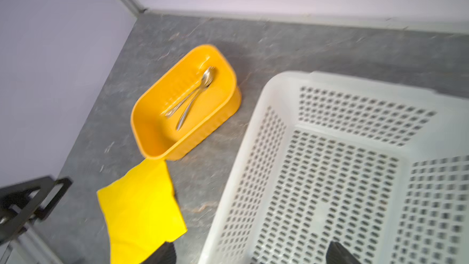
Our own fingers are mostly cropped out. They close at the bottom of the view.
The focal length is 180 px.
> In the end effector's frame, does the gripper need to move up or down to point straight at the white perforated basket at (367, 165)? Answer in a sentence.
In the tool frame, the vertical direction toward the white perforated basket at (367, 165) is down.
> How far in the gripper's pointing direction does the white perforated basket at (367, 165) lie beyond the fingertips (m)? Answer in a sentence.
In the gripper's forward direction, the gap from the tips to the white perforated basket at (367, 165) measures 0.198 m.
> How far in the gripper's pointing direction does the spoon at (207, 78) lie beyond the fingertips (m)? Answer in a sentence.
In the gripper's forward direction, the gap from the tips to the spoon at (207, 78) measures 0.402 m.
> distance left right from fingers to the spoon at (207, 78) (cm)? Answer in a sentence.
Seen from the wrist camera, the spoon at (207, 78) is offset from the fingertips by 9.7 cm left.
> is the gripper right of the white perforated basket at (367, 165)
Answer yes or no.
No
